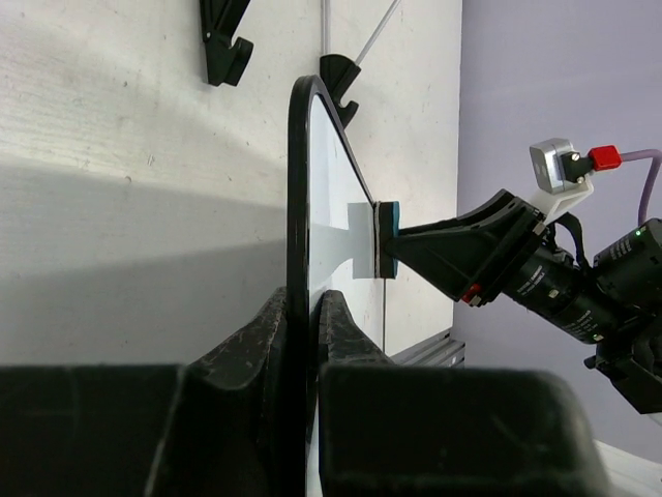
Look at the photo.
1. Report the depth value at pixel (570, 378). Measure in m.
0.731 metres
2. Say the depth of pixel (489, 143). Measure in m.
0.796 metres
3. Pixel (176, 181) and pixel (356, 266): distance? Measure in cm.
13.4 centimetres
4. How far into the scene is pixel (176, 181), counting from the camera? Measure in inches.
10.7 inches
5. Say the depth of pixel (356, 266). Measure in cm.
23.6 centimetres
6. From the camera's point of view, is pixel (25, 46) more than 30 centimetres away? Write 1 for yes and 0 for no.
0
